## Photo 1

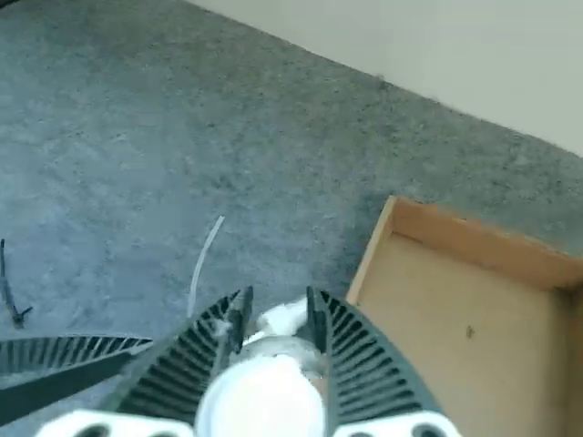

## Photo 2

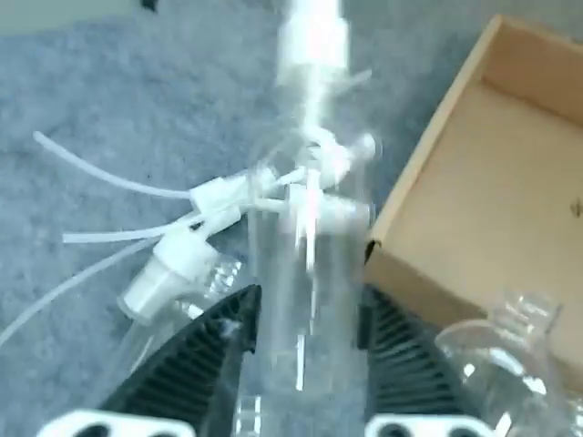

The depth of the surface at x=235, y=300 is 0.11 m.
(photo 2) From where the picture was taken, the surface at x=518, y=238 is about 0.20 m away.
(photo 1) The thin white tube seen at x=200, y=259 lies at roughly 0.31 m from the camera.
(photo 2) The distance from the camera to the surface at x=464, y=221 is 0.20 m.
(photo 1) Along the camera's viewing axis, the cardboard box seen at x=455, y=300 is 0.29 m out.
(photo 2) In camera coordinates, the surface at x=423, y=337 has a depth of 0.10 m.
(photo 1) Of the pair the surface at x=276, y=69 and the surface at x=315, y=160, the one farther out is the surface at x=276, y=69.
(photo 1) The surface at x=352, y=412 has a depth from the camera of 0.08 m.
